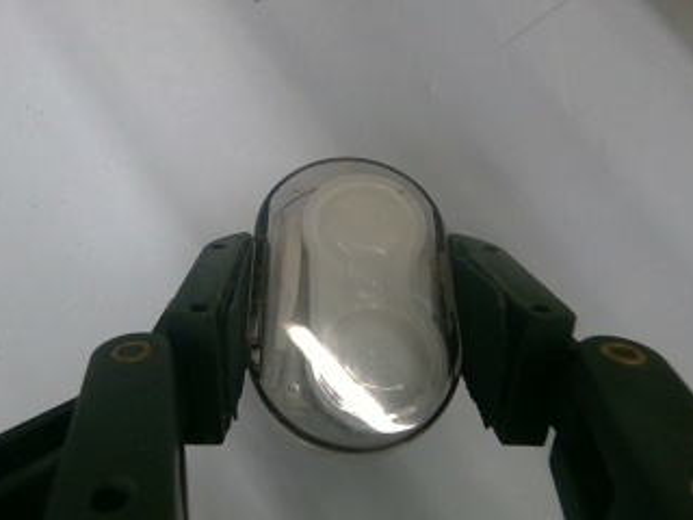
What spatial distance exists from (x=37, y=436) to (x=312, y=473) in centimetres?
7.6

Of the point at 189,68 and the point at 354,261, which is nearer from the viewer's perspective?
the point at 354,261

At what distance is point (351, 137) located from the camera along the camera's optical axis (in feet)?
0.444

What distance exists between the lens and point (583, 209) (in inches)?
5.40

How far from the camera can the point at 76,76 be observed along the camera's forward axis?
132 mm

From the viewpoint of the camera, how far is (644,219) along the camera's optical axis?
138 millimetres

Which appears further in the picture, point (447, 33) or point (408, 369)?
point (447, 33)

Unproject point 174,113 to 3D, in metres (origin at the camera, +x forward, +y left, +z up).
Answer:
(0.133, 0.050, 0.042)

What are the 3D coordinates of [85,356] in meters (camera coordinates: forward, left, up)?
(0.121, 0.070, -0.026)

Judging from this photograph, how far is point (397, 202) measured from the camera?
0.087 meters

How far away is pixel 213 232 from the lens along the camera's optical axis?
12.9cm

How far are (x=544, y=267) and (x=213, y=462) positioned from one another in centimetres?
10.3

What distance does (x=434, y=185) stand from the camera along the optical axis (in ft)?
0.444

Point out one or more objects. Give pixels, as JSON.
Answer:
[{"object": "clear oval case", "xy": [351, 300]}]

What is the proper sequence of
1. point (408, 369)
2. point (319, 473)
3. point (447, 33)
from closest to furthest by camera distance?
1. point (408, 369)
2. point (319, 473)
3. point (447, 33)

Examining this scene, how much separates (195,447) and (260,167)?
3.06 inches

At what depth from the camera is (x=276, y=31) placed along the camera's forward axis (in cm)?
13.9
